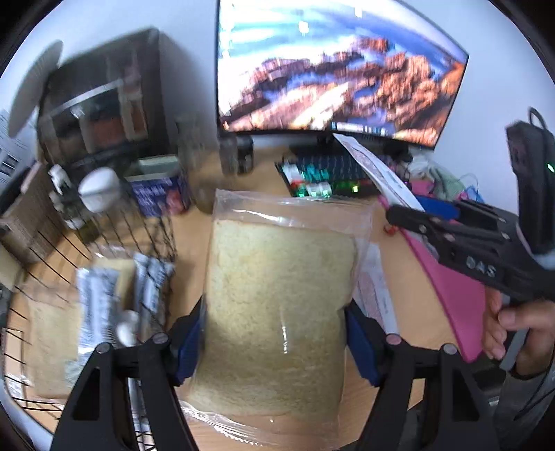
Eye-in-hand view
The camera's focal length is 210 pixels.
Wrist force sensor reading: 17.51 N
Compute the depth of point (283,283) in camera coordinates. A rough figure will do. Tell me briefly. About 10 centimeters from the camera.
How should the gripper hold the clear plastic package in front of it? Gently, with even pressure from both sides
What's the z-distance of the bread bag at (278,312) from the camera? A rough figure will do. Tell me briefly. 9 centimeters, roughly.
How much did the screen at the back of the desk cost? Can't tell from the photo
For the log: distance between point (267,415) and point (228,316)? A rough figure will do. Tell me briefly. About 6 centimeters apart.
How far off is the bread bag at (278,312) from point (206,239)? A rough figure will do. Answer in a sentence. The distance is about 24 centimeters.
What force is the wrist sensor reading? 17.51 N
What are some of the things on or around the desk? A monitor, keyboard, wire basket, jars and a clear bag
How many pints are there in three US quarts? There are six US pints in three US quarts.
